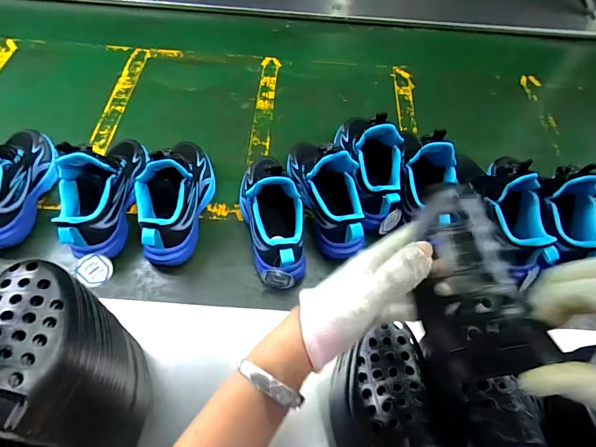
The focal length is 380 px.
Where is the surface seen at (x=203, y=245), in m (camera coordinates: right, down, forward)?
(-0.159, 0.037, 0.629)

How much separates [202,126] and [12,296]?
0.53 metres

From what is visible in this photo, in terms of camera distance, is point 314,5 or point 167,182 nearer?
point 167,182

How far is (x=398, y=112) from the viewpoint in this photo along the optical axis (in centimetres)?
84.5

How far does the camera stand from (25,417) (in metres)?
0.29

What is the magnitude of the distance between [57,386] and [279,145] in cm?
54.8

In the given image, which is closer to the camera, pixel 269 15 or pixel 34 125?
pixel 34 125

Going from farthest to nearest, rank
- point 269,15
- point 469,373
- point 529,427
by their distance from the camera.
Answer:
point 269,15, point 529,427, point 469,373

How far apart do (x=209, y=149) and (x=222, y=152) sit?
0.03m

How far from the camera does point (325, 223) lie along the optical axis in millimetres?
571

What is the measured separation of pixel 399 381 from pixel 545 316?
0.610 feet

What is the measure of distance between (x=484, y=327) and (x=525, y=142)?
831 millimetres

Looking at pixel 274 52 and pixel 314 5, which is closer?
pixel 274 52

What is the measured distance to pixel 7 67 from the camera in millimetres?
855

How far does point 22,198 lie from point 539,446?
0.72 meters

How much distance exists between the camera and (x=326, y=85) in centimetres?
86.6

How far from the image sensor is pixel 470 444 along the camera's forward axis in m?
0.32

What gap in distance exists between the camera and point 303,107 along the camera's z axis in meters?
0.82

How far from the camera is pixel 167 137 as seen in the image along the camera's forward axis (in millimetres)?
767

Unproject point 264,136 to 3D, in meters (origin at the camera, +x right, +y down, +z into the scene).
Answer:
(-0.069, -0.176, 0.767)

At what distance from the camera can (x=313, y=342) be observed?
0.26 m

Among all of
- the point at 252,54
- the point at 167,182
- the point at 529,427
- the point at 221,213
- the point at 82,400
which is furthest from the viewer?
the point at 252,54

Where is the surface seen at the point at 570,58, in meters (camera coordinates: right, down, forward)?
(0.848, -0.512, 1.171)
